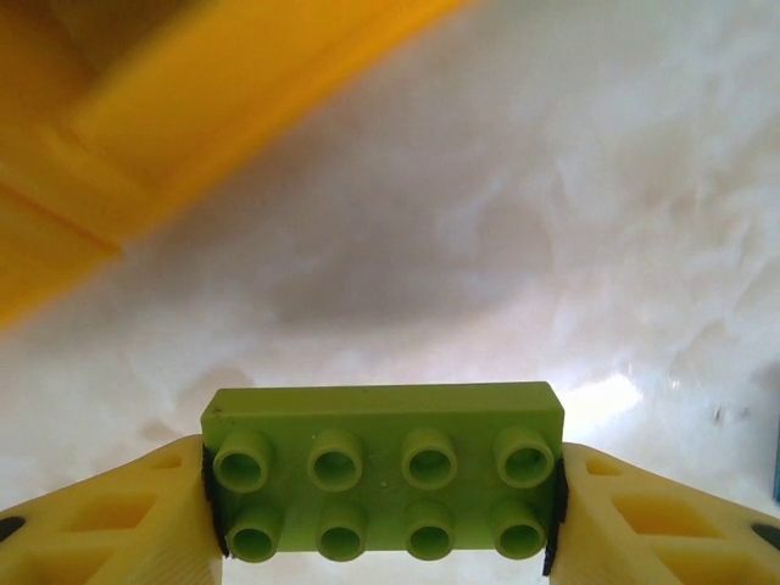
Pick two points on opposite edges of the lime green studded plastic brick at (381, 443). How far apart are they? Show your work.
True size: about 3.1 cm
Endpoints: (381, 386), (383, 550)
Size in pixels = sqrt((383 - 381)^2 + (550 - 386)^2) = 164 px
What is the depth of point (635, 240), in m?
0.138
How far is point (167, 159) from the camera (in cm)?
9.7
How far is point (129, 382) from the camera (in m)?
0.144
